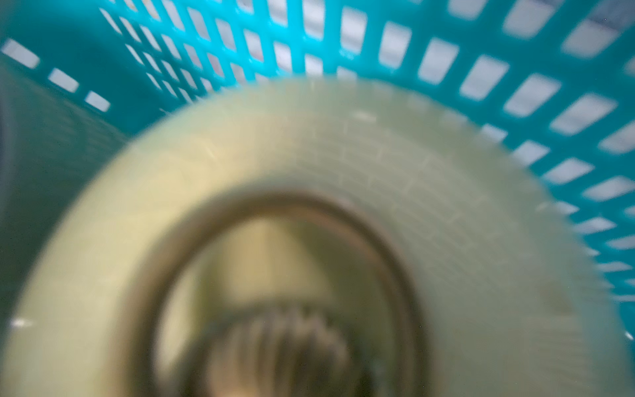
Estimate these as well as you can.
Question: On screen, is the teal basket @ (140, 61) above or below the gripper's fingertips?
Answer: above

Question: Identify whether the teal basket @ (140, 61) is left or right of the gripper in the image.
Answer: left

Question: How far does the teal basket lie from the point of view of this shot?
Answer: about 10.4 cm

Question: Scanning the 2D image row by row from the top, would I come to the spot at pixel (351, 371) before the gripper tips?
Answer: no

